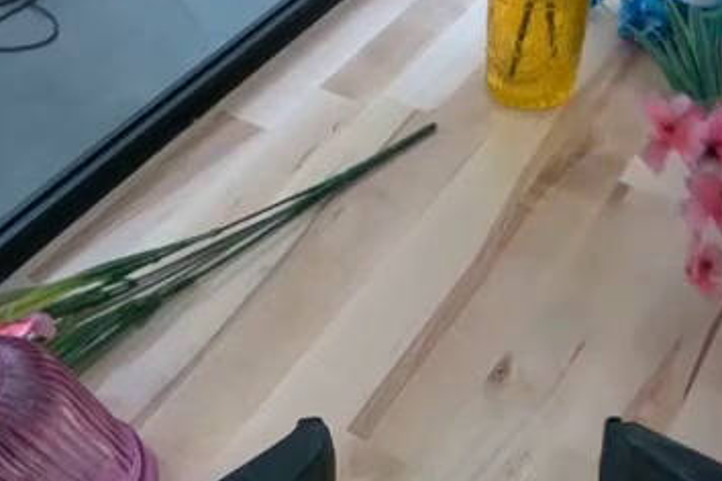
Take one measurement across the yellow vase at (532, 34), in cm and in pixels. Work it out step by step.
Actual size ≈ 6.1 cm
Edges: (486, 34), (584, 34)
Size in the image = 584 - 486 = 98 px
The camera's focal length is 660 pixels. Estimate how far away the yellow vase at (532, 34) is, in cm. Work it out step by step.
Distance from the camera = focal length * actual size / size in the image = 660 * 6.1 / 98 = 41.1 cm
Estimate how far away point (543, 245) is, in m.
0.38
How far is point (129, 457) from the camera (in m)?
0.27
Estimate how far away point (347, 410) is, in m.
0.33
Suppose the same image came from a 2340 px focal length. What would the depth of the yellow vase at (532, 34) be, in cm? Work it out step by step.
Distance from the camera = focal length * actual size / size in the image = 2340 * 6.1 / 98 = 145.7 cm
